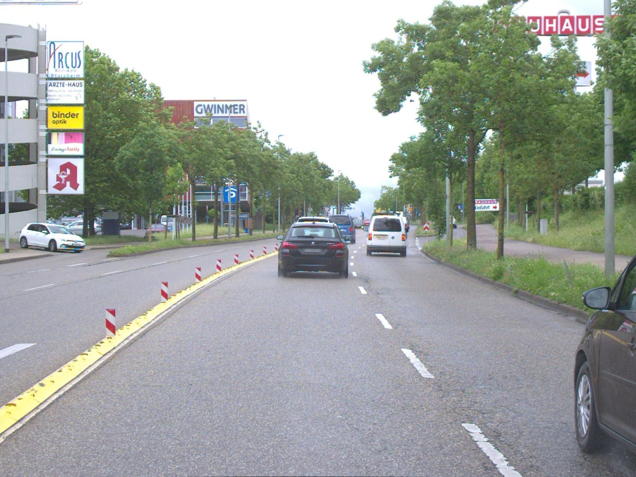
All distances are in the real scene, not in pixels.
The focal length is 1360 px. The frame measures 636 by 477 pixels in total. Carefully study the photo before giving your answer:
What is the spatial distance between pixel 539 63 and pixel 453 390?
98.7 feet

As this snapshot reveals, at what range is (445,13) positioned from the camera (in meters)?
47.7

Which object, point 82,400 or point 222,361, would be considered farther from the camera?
point 222,361

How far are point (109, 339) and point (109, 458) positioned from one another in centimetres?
857

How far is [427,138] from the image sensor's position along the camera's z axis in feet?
228

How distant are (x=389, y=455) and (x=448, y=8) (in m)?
40.0

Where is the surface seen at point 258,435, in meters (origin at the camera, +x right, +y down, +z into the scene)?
(-0.43, 1.40, 9.79)

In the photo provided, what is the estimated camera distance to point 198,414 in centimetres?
1061

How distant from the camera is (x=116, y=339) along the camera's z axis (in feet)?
53.3

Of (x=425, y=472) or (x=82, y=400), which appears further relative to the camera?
(x=82, y=400)

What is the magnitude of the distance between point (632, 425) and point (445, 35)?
42459mm

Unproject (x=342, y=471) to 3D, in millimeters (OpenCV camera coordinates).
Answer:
(153, 1427, 8421)

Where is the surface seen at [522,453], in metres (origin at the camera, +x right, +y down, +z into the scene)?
(1.39, 1.45, 9.27)

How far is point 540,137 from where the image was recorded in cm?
4030

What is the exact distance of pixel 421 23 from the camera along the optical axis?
50.5 m

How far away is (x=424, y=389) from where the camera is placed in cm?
1259

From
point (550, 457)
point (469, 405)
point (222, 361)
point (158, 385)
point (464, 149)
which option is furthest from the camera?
point (464, 149)

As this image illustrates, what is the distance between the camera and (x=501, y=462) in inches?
346

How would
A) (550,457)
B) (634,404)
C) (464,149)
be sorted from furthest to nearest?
(464,149) > (550,457) > (634,404)

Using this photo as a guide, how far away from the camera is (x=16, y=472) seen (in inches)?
318

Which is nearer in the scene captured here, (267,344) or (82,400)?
(82,400)

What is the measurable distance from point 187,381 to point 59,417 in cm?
251

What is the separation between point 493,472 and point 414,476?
0.51 m
